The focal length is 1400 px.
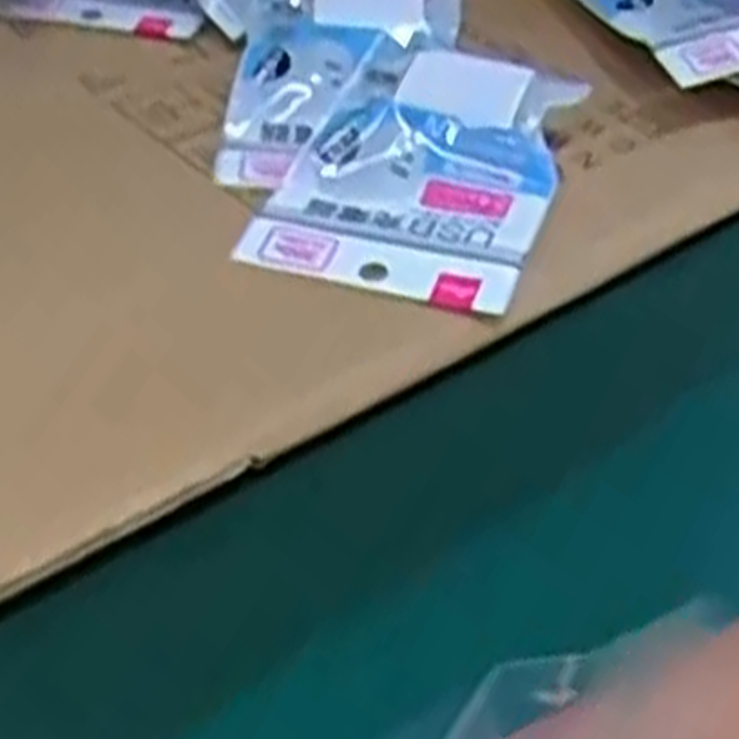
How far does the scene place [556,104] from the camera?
21.32 inches

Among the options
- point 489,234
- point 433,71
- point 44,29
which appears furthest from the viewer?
point 44,29

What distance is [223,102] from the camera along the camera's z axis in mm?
565

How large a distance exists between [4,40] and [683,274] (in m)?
0.310

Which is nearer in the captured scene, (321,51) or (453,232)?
(453,232)

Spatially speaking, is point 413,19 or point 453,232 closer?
point 453,232

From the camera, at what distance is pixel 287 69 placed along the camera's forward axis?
0.563m

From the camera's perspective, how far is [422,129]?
0.519 m

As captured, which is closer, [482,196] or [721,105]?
[482,196]

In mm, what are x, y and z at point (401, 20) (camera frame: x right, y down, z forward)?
(13, -144, 578)

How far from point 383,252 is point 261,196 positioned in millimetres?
59

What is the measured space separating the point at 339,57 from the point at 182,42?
8.5cm

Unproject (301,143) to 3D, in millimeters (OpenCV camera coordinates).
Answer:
(-26, -87, 540)

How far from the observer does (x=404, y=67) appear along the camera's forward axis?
542mm

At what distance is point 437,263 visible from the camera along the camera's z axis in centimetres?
47.8

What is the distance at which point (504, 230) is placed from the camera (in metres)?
0.486

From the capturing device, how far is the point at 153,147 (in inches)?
21.62

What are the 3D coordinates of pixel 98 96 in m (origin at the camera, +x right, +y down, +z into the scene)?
(-0.111, -0.112, 0.577)

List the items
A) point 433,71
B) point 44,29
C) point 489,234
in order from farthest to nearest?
point 44,29 → point 433,71 → point 489,234

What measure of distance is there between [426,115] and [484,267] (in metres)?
0.075

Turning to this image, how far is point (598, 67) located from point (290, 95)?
0.477 feet

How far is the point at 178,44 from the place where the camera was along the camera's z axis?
609 millimetres

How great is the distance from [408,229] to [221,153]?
0.297 feet
